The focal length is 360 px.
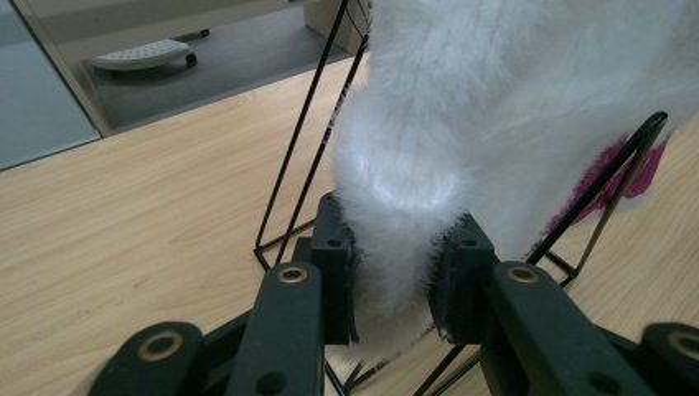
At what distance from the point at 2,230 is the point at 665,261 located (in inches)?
21.25

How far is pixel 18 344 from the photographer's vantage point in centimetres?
23.7

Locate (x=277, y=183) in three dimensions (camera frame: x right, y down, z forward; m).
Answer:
(-0.052, -0.010, 0.258)

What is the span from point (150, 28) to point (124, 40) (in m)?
0.089

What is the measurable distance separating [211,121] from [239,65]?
1.450m

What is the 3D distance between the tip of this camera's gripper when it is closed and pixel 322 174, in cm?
23.8

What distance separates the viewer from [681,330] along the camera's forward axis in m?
0.053

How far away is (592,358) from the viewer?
0.045 meters

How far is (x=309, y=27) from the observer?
1.987m

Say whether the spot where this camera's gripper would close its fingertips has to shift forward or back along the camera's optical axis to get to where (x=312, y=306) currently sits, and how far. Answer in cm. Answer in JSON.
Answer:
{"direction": "back", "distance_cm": 5.2}

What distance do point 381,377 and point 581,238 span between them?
0.200m

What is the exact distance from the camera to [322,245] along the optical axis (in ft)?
0.259

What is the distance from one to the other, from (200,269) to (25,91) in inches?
46.82

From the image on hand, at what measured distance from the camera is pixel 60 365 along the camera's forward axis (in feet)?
0.746

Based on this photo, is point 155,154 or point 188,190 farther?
point 155,154

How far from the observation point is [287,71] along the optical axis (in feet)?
5.442

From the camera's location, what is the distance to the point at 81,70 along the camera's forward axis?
1343mm

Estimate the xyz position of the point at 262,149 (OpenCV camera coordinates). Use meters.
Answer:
(-0.090, -0.051, 0.372)

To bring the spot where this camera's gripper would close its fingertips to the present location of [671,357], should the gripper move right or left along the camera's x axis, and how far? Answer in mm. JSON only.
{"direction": "right", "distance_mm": 35}

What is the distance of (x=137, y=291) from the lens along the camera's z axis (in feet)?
0.860

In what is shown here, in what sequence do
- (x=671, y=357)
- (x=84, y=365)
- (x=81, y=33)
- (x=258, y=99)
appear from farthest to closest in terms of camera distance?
(x=81, y=33) → (x=258, y=99) → (x=84, y=365) → (x=671, y=357)

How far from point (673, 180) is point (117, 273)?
19.53 inches

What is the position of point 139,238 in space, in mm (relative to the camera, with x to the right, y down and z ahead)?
(-174, 33, 294)

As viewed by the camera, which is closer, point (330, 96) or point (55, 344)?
point (55, 344)

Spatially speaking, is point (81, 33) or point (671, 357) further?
point (81, 33)

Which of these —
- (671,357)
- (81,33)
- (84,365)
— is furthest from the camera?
(81,33)

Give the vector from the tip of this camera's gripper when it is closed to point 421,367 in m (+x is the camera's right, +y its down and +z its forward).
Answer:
(0.036, 0.100, 0.113)
